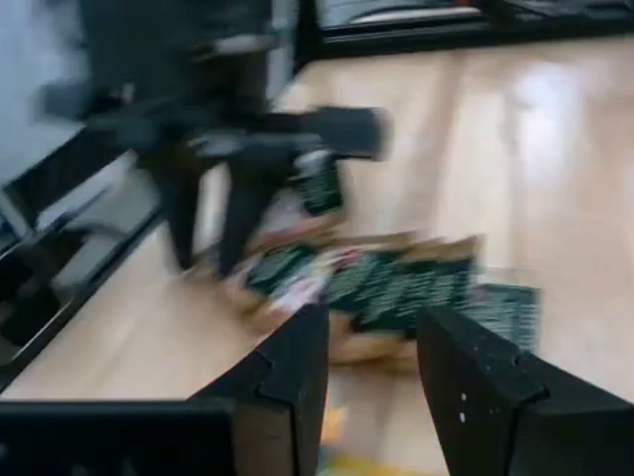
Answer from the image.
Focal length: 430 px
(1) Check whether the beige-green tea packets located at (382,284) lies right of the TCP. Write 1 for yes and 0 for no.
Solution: 1
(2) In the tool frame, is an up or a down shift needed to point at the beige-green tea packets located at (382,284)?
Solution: To aim directly at the beige-green tea packets located at (382,284), the end effector must shift, in its own frame, down.
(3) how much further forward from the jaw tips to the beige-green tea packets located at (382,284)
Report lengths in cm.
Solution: The beige-green tea packets located at (382,284) is 7.7 centimeters ahead.
